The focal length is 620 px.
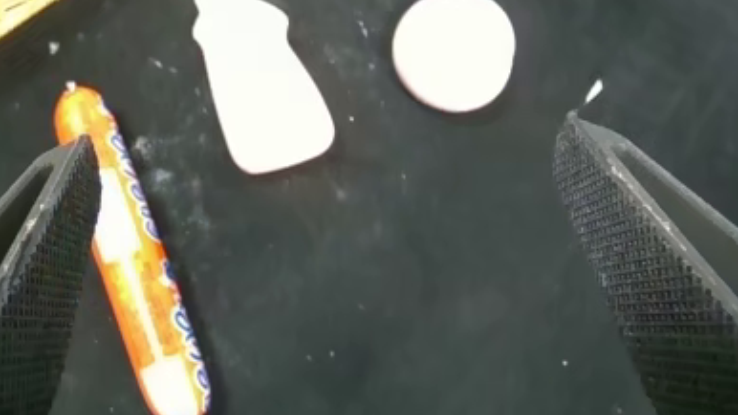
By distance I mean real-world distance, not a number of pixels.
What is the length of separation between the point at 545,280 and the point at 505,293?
0.082ft

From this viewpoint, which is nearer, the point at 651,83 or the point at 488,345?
the point at 488,345

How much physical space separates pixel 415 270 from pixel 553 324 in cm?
7.6

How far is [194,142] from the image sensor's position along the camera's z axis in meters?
0.313

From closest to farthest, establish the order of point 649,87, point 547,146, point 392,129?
point 392,129, point 547,146, point 649,87

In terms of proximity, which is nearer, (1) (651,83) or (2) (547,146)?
(2) (547,146)

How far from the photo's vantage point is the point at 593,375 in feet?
1.097

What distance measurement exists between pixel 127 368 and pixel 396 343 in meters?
0.127

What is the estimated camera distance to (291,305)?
30.1cm

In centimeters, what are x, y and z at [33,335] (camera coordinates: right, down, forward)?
(-4.8, 1.8, 8.3)

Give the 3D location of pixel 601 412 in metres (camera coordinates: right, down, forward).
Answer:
(0.112, 0.100, 0.329)

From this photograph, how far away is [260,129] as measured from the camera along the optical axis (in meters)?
0.300

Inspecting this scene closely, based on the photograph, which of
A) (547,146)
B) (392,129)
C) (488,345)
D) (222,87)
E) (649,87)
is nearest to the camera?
(222,87)

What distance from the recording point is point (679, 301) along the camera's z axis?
0.309 ft

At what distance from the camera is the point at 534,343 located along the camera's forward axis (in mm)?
331

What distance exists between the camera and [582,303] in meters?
0.346

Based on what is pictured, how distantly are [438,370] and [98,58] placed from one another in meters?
0.238

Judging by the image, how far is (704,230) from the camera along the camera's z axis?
3.84 inches

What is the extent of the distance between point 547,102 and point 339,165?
0.140 meters

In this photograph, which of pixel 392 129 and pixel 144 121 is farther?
pixel 392 129

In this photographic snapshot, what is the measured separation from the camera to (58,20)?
31.3 cm

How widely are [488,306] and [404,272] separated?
46mm

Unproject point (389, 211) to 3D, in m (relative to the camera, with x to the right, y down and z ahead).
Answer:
(0.009, 0.002, 0.332)
